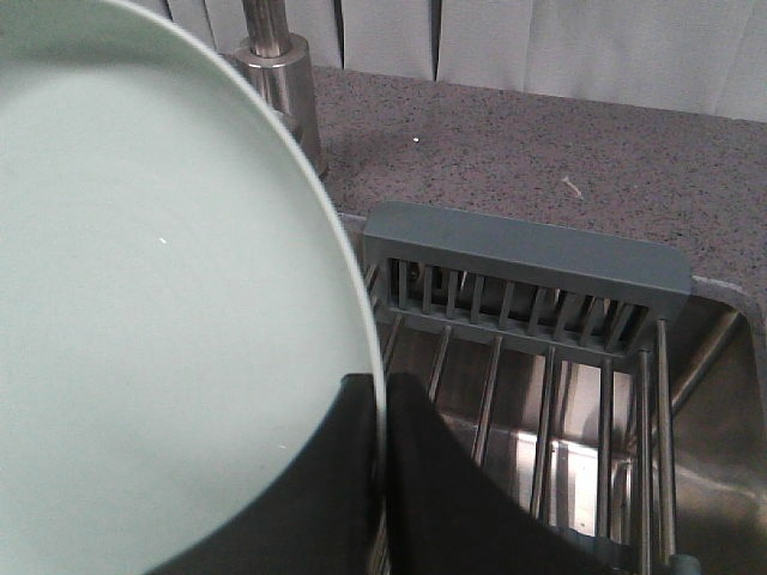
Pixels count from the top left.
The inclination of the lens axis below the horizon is 49°.
